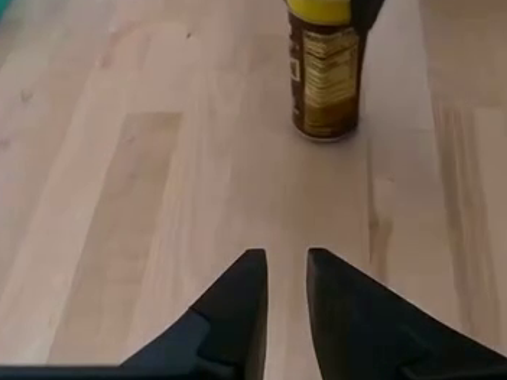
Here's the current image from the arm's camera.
Prompt: Test item: indicate whether the yellow-lidded jar at (325, 48) is located left or right of the gripper.
(A) right
(B) left
Response: (A)

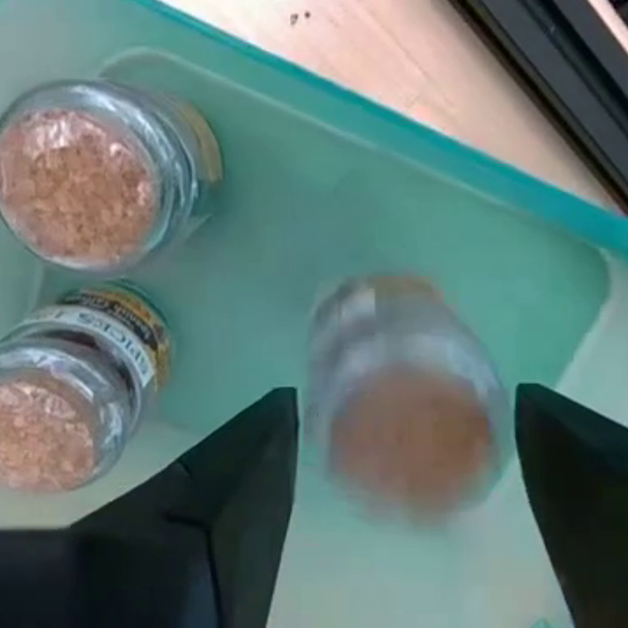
Prompt: Test item: indicate whether the teal tray at (310, 189) is located left or right of the gripper.
(A) right
(B) left
Response: (B)

